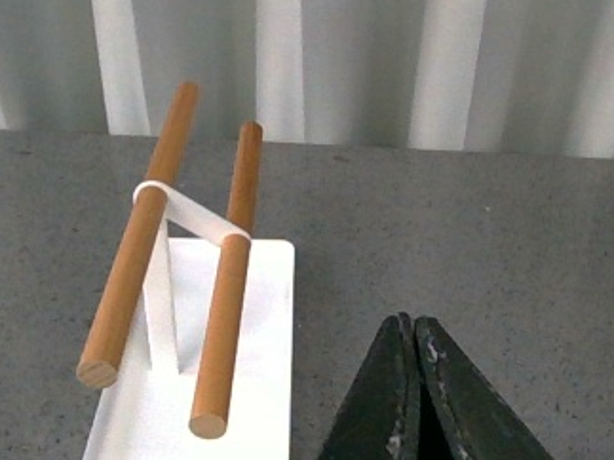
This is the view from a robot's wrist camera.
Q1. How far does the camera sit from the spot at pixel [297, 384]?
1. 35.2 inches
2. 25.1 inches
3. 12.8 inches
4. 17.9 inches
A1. 4

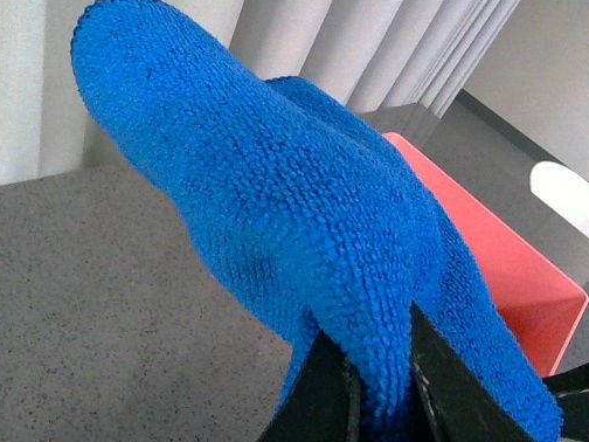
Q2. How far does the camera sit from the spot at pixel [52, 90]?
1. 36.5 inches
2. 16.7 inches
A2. 2

